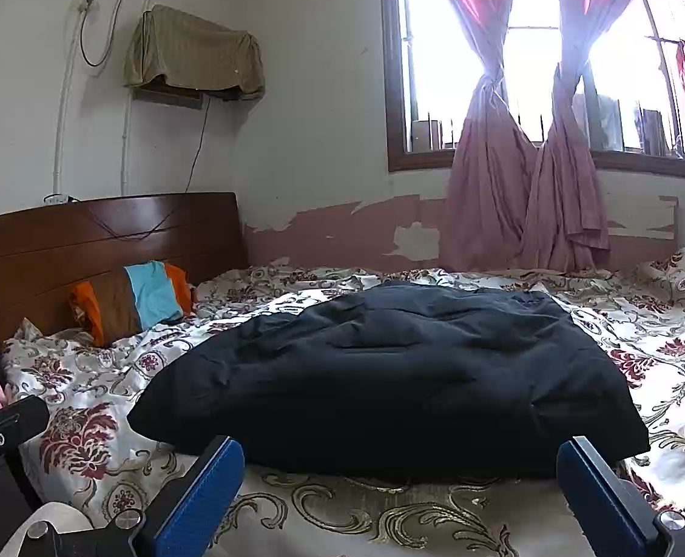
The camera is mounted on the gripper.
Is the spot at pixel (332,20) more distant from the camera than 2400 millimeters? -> no
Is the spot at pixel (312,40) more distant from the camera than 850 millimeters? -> yes
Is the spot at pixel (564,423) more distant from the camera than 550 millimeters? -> no
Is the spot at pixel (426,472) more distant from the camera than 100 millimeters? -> yes
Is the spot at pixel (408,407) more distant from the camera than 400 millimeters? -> no
